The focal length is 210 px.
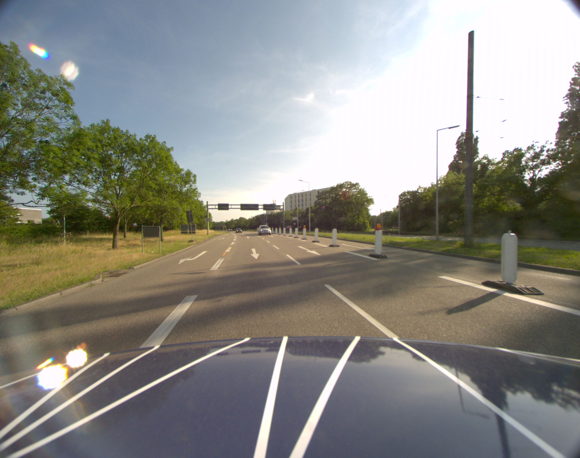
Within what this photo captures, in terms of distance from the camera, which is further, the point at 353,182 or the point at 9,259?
the point at 353,182

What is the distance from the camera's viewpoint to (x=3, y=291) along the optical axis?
566 centimetres

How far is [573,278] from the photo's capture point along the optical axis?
561 cm

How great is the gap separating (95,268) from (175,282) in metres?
4.86

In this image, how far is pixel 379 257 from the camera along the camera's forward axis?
9.44 metres

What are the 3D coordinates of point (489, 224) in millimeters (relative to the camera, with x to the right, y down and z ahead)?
(22973, -452, 25172)

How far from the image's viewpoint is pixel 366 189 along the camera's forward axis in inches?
2157

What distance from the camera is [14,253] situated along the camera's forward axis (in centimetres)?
1267

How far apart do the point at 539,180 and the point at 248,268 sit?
32.2m

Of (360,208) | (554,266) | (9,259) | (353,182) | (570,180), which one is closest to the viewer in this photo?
(554,266)

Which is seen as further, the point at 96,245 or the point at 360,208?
the point at 360,208

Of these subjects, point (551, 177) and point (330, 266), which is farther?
point (551, 177)

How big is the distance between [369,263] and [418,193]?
159 feet

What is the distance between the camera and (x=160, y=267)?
30.8 ft

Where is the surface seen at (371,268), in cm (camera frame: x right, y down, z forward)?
(295, 143, 777)

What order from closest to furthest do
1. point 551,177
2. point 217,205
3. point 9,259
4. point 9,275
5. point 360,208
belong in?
point 9,275 < point 9,259 < point 551,177 < point 217,205 < point 360,208

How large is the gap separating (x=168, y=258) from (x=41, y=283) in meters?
6.04

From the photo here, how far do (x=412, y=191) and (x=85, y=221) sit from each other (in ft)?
230

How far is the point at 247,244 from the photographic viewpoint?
19534 millimetres

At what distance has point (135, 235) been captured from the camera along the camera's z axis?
31608 mm

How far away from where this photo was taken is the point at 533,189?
24.2 meters

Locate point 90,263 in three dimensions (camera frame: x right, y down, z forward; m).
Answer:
(-9.30, 1.62, 9.75)

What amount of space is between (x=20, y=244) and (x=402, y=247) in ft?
99.9
